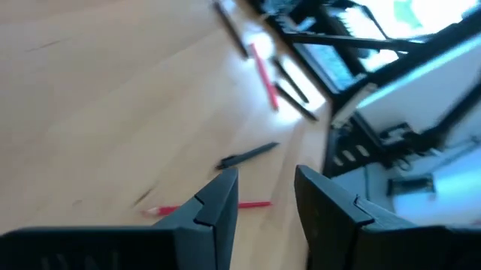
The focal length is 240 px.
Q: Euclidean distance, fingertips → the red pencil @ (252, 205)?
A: 21.5 centimetres.
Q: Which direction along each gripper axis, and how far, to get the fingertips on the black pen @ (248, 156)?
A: 0.3 centimetres left, then 8.7 centimetres down, then 21.9 centimetres forward.
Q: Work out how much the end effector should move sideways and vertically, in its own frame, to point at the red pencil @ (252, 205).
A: 0.1 centimetres right, then 13.3 centimetres down.
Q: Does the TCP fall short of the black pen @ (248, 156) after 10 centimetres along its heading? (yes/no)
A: Yes.
